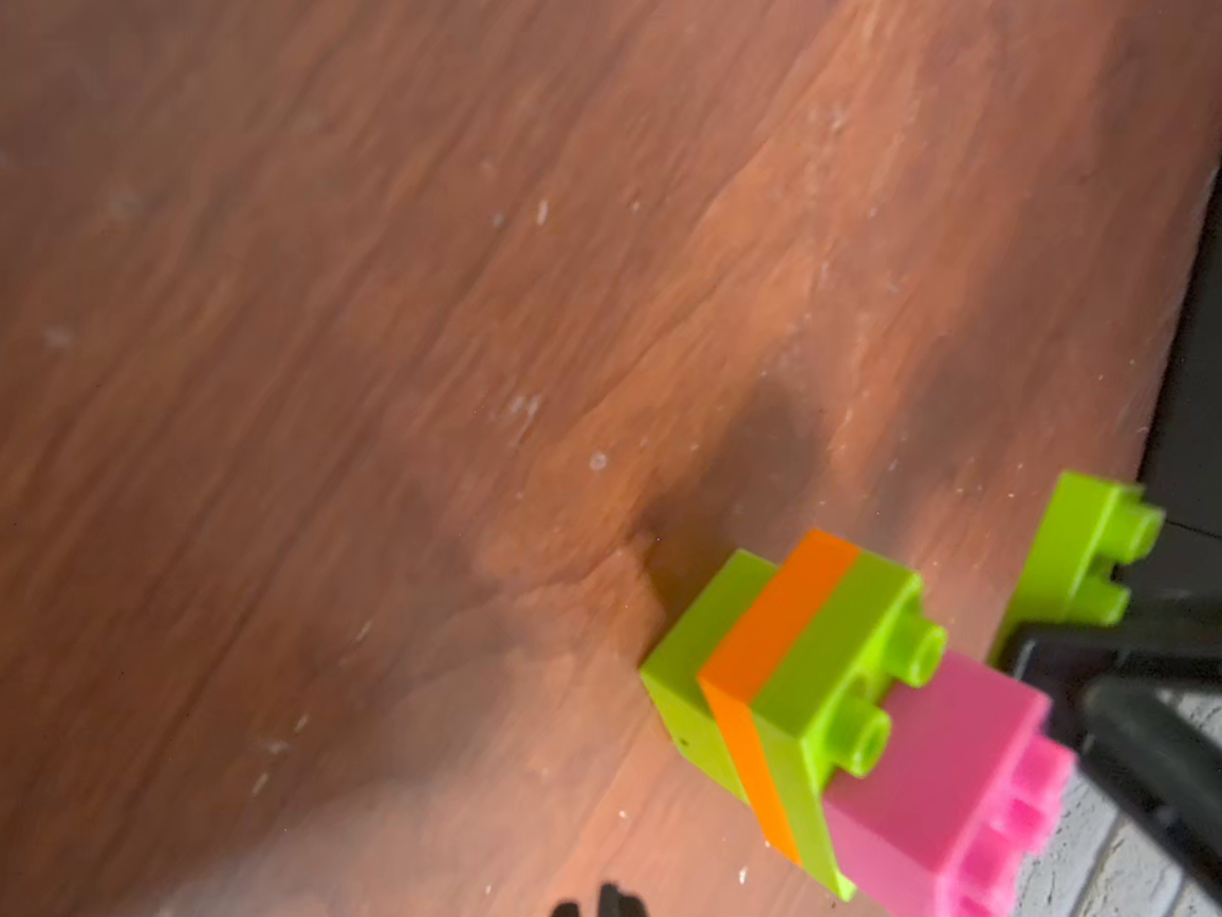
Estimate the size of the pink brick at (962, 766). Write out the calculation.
Real span ~ 4.3 cm
Endpoints: (888, 911), (1008, 678)
Apparent span = sqrt((1008 - 888)**2 + (911 - 678)**2) = 262 px
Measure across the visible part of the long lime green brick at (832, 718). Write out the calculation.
Real span ~ 4.9 cm
Endpoints: (792, 829), (891, 561)
Apparent span = sqrt((891 - 792)**2 + (829 - 561)**2) = 286 px
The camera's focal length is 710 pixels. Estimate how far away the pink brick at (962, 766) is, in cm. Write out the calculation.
Distance = focal length * real span / apparent span = 710 * 4.3 / 262 = 11.7 cm
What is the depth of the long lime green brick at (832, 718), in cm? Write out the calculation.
Distance = focal length * real span / apparent span = 710 * 4.9 / 286 = 12.2 cm
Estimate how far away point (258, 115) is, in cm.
6.6
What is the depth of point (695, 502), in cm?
13.0
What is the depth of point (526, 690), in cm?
11.5
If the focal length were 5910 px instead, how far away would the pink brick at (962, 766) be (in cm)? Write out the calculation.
Distance = focal length * real span / apparent span = 5910 * 4.3 / 262 = 97.0 cm
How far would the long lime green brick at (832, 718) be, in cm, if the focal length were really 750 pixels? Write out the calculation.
Distance = focal length * real span / apparent span = 750 * 4.9 / 286 = 12.8 cm
